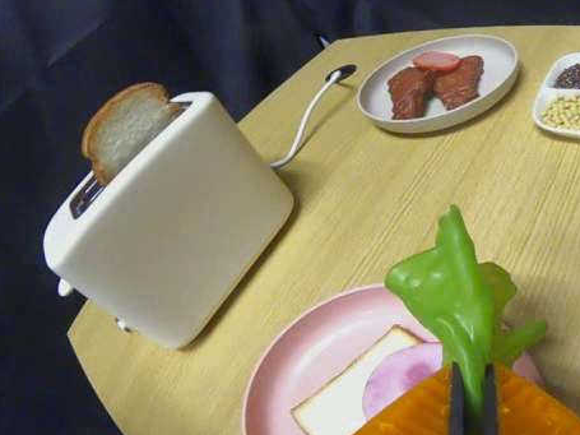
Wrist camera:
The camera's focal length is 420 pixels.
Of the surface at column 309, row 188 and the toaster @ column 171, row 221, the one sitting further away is the surface at column 309, row 188.
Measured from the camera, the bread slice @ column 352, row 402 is 23.3 centimeters away.
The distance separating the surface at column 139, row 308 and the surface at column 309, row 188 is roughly 24.3 centimeters.
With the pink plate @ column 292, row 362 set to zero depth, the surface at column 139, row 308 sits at 5.6 centimeters.
